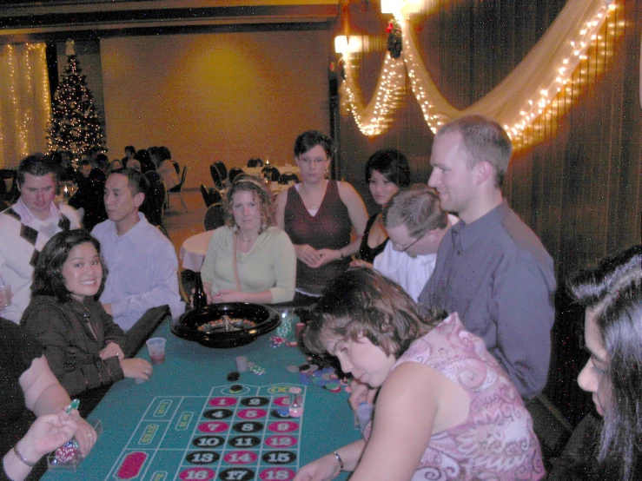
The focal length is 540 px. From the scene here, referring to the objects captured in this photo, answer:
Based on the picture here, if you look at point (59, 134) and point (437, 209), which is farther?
point (59, 134)

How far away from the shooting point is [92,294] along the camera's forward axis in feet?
7.06

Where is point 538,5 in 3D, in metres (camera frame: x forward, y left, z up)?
(2.55, -1.03, 1.11)

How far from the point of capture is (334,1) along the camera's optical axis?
986 centimetres

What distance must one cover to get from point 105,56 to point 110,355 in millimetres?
12094

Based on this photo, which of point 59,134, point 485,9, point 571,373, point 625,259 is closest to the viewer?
point 625,259

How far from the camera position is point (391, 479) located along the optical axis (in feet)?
3.46

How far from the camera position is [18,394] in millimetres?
1554

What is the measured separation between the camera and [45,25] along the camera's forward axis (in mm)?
10859

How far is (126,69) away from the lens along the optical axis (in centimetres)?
1240

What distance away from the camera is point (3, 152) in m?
13.2

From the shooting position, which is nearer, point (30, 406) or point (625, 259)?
point (625, 259)

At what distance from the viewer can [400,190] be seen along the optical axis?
214 cm

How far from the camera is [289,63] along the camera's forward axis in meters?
12.3

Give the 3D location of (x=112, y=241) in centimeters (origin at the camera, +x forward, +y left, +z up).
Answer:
(286, 111, -1)

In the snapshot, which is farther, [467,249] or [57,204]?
[57,204]

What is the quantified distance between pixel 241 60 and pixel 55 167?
32.8ft

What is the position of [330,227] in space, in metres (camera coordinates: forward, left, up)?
(3.24, -0.06, 0.08)

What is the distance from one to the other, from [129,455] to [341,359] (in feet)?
2.10

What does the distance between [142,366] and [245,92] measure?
11301 mm

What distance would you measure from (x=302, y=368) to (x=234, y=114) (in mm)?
11307

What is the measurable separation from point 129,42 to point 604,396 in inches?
520

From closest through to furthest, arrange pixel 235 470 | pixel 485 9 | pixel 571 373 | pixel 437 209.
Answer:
1. pixel 235 470
2. pixel 437 209
3. pixel 571 373
4. pixel 485 9
